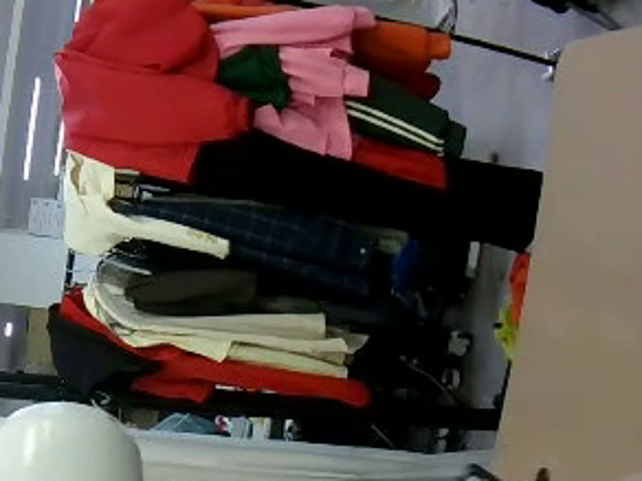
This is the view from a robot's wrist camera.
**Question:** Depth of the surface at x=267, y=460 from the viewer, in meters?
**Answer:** 2.209 meters

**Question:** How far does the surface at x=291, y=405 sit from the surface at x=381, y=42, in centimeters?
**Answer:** 97.0 centimeters

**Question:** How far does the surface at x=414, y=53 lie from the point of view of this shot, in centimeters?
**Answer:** 197.8 centimeters

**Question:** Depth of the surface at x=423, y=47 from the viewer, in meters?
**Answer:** 1.981 meters

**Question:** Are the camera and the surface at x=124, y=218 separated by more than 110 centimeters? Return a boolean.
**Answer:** true

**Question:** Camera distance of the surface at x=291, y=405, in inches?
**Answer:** 82.2 inches

